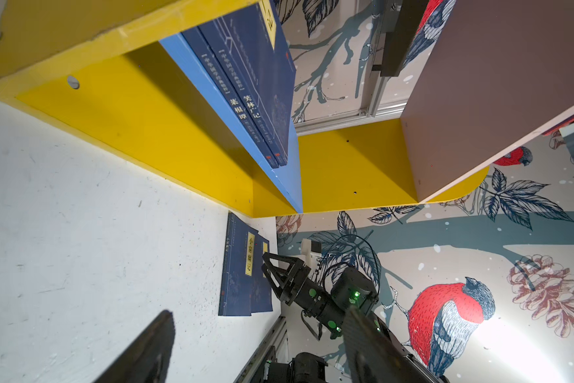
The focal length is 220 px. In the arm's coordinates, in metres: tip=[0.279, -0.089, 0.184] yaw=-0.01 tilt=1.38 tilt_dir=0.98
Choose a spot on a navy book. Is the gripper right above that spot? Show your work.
Navy book: at (236, 284)
Where the gripper would land: (3, 322)
Gap right in the image ≈ 0.342 m
Gap up in the image ≈ 0.059 m
Image right, in the arm's axes = (cos(yaw), sin(yaw)) = (cos(-0.01), sin(-0.01)) = (1.000, -0.010)
Image up, in the arm's axes = (-sin(yaw), cos(yaw)) = (0.010, 1.000)
Move = gap right × image right + gap up × image up = 0.342 × (1.000, -0.010) + 0.059 × (0.010, 1.000) = (0.343, 0.056) m
New position = tip + move = (0.279, -0.089) + (0.343, 0.056) = (0.622, -0.033) m
Distance to move = √(0.343² + 0.056²) = 0.348 m
Lined up (within 0.02 m)? 0.348 ≥ 0.02, so no
